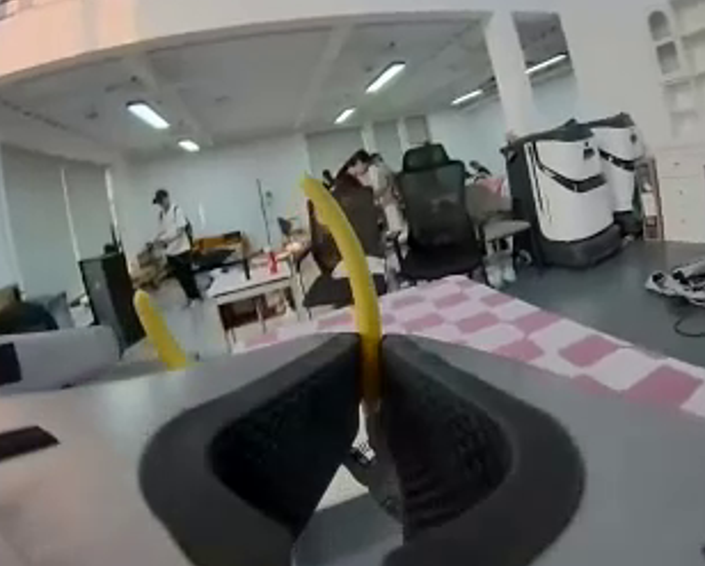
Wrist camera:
[request] what is distance between point (131, 42) and point (472, 26)
A) 7.7 feet
B) 11.8 feet
[reply] B) 11.8 feet
[request] distance from camera to point (131, 42)?
A) 3.9 feet
B) 6.2 feet
[reply] B) 6.2 feet
[request] Say whether point (472, 26) sits closer to the lens than point (680, 134) does.
A) No
B) Yes
[reply] A) No
[request] What's the camera's distance to point (365, 218)?
A) 15.5 feet
B) 32.2 feet
C) 7.4 feet
D) 67.2 feet
[reply] C) 7.4 feet
